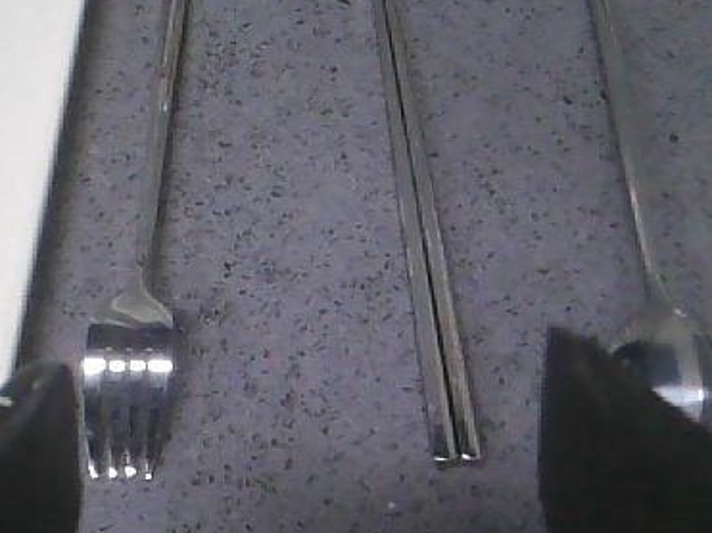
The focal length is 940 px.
> fingertips—the fork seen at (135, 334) distance (centimeters)? Answer in JSON.
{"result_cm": 16.7}
> Is the spoon less than 30 cm from where the fingers end? Answer in JSON.
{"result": true}
